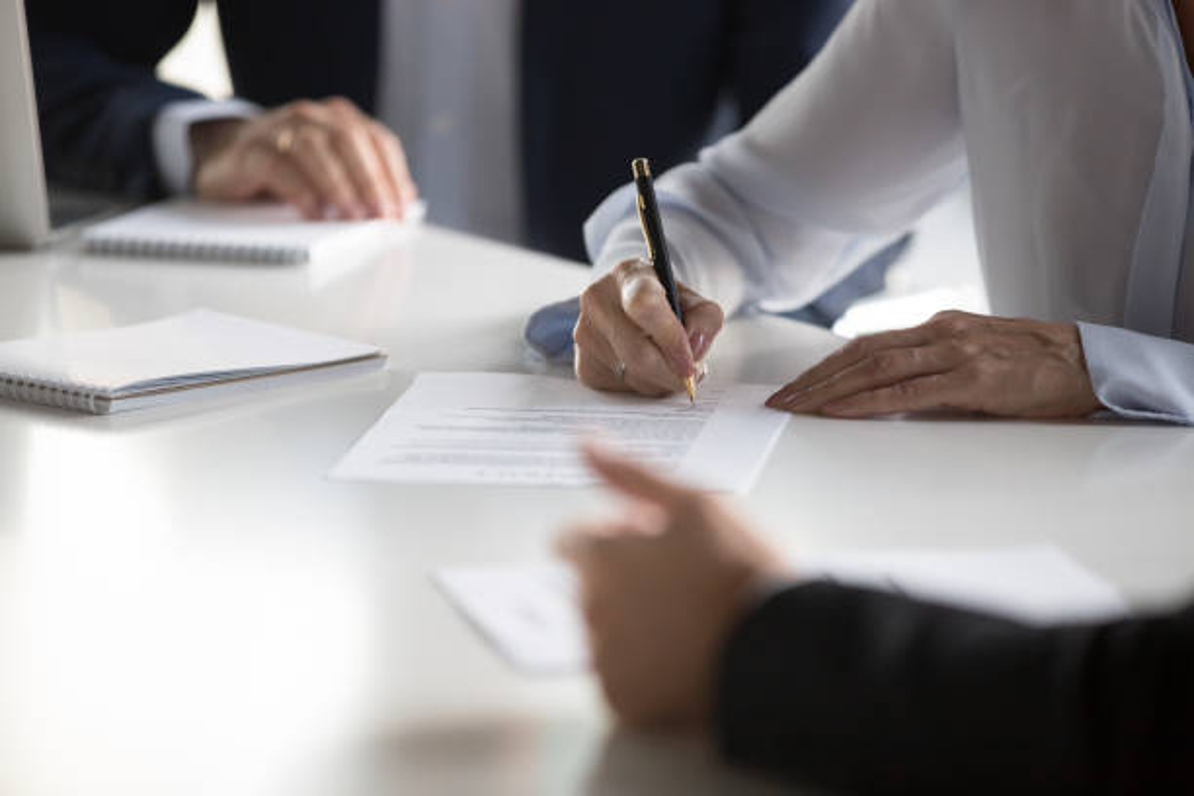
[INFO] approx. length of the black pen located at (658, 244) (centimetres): 13
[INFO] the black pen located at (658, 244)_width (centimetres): 1
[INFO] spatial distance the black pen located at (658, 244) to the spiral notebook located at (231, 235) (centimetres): 46
